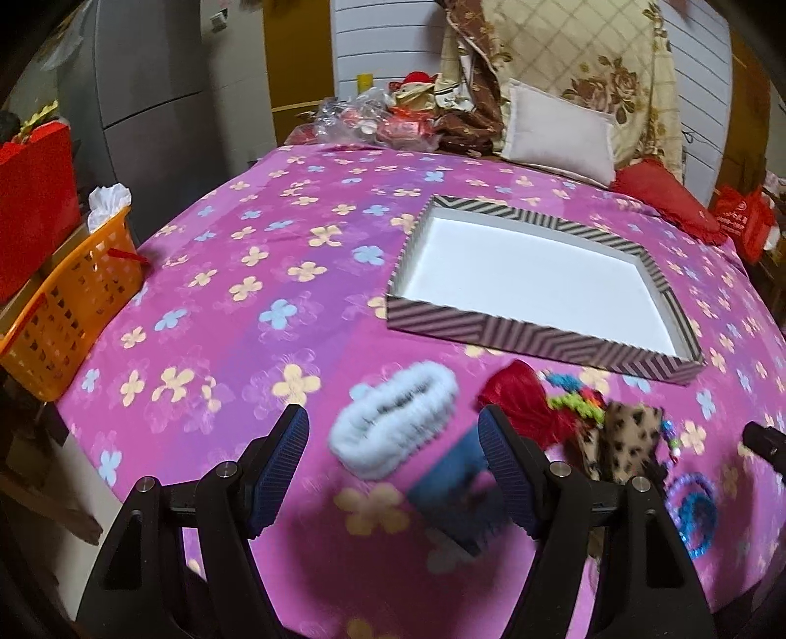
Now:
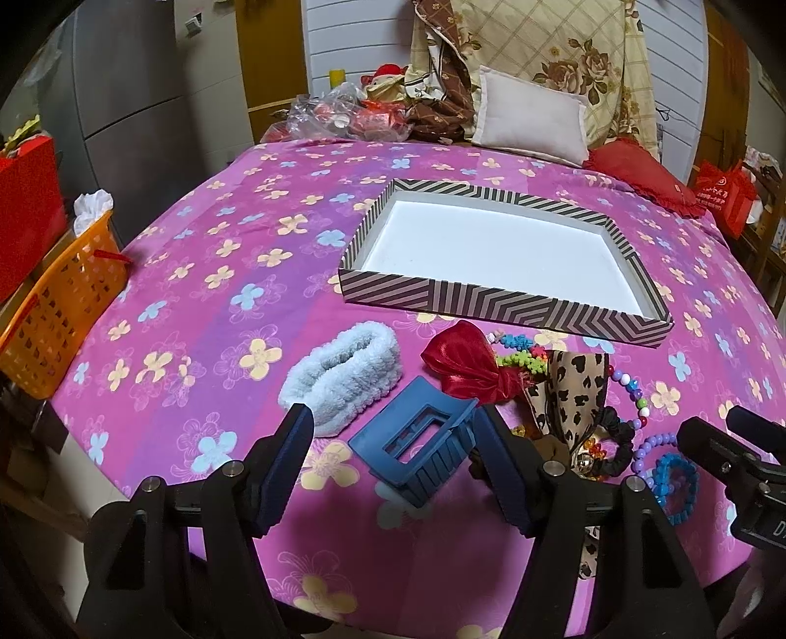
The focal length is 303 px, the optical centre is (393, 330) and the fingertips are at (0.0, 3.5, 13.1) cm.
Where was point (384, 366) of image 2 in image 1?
[443, 411]
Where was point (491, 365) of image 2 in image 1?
[544, 408]
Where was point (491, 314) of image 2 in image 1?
[540, 351]
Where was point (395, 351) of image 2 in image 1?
[455, 395]
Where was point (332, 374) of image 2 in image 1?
[390, 420]
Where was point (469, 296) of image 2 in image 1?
[522, 333]
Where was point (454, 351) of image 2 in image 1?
[509, 393]
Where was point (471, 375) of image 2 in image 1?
[525, 418]
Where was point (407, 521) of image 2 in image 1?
[458, 566]
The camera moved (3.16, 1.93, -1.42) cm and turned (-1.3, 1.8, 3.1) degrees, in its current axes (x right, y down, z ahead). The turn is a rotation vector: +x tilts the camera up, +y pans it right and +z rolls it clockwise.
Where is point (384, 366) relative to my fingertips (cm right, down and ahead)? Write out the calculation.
In image 1: (443, 411)
Lens distortion: small
With the camera's turn undone = (443, 411) rotated by (1.3, -1.8, -3.1) degrees = (437, 401)
Parallax in x = 437 - 384 = 53 px
Pixels from centre = 437 - 393 = 44 px
Depth = (focal length × move right - pixels from centre × move ahead) / parallax = (303 × 3.16 - 44 × (-1.42)) / 53 = (957.48 - (-62.48)) / 53 = 1019.96 / 53 = 19.2 cm
Right of the camera = (x - centre x) × depth / focal length = (384 - 393) × 19.2 / 303 = -0.6 cm
Down from the camera = (y - centre y) × depth / focal length = (366 - 330) × 19.2 / 303 = 2.3 cm
Offset = (right, down, depth) - fingertips = (-0.6, 2.3, 19.2) - (0.0, 3.5, 13.1) = (-0.6, -1.2, 6.1) cm
Would the fingertips close on that exact spot? no
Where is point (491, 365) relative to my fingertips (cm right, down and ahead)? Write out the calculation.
In image 1: (544, 408)
Lens distortion: too large to triangulate
Depth ≈ 20.2 cm
Right of the camera ≈ 6.8 cm
Down from the camera ≈ 2.4 cm
Offset = (right, down, depth) - fingertips = (6.8, 2.4, 20.2) - (0.0, 3.5, 13.1) = (6.8, -1.1, 7.1) cm
Would the fingertips close on that exact spot? no
